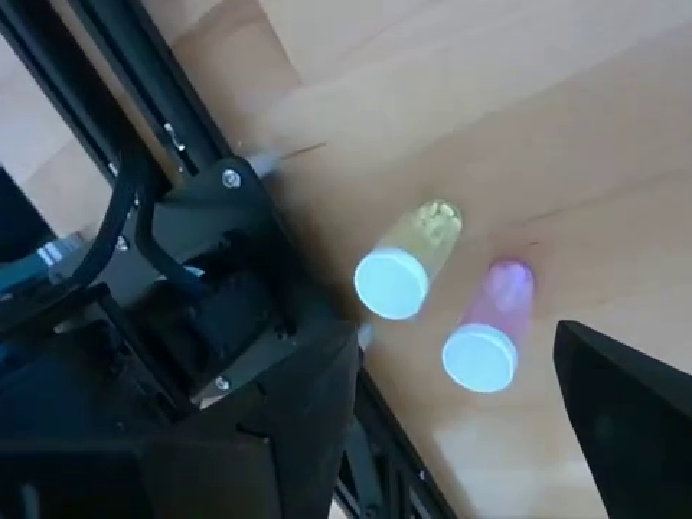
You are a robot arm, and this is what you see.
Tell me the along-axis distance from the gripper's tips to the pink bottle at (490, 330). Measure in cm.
About 5.2 centimetres, forward only.
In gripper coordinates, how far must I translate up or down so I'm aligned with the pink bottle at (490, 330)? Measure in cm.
It's 2.4 centimetres down.
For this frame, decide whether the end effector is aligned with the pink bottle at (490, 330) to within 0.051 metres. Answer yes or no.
Yes.
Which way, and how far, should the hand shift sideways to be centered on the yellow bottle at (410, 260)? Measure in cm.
It comes to 1.1 centimetres to the left.
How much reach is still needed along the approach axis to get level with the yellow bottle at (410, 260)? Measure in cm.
5.7 centimetres ahead.
